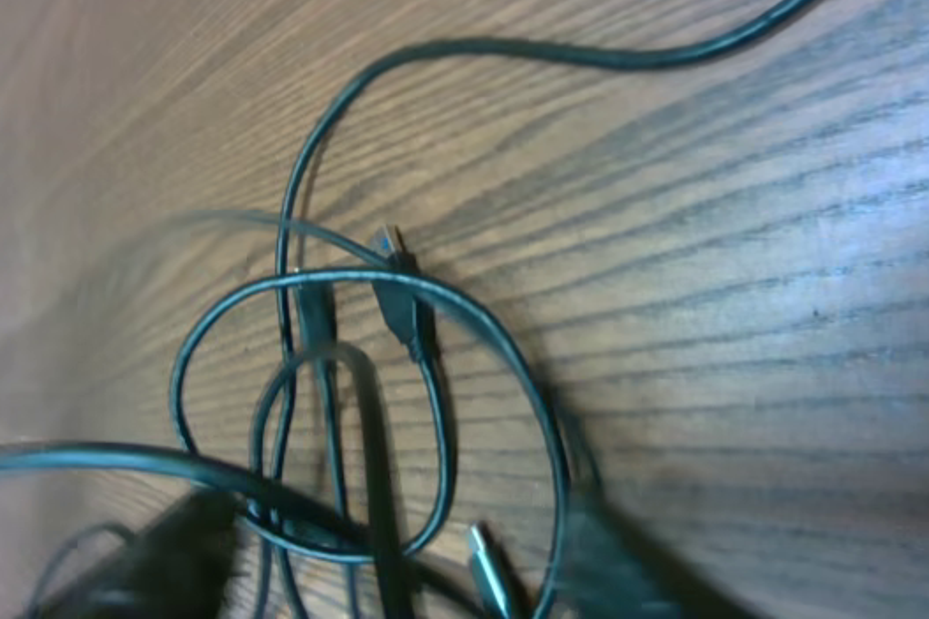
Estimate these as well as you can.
Counting only the direction the gripper points, the small black plug at 406,311 is ahead of the jaw tips by 9.6 cm.
Taken left-right from the claw, the small black plug at 406,311 is located 0.2 cm left.
